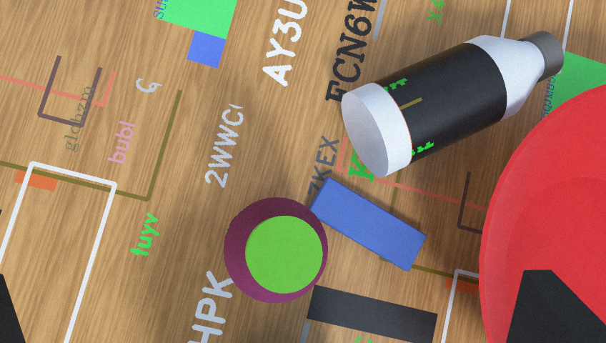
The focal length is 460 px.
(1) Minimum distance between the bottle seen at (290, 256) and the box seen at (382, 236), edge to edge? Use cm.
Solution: 0.7
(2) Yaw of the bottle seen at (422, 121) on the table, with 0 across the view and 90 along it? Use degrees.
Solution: 25
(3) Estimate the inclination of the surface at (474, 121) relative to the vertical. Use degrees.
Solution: 42
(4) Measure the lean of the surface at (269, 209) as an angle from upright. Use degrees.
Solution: 28
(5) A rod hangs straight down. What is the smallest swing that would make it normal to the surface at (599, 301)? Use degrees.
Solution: 0
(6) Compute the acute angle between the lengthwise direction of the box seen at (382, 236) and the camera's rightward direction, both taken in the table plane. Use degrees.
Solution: 30
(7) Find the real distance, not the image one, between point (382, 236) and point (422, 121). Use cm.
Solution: 7.7
